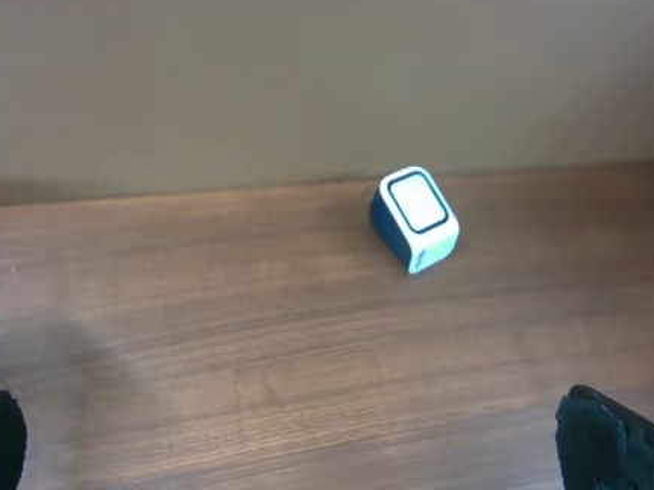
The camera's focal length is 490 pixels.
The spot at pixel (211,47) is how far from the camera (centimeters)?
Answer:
Around 53.5 centimeters.
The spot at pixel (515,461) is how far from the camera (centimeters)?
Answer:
Around 55.5 centimeters.
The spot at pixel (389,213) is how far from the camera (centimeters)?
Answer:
Around 66.5 centimeters.
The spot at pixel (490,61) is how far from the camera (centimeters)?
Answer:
Around 64.7 centimeters.
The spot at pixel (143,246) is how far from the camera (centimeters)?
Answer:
Around 64.2 centimeters.
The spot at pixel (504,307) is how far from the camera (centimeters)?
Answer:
Around 67.9 centimeters.
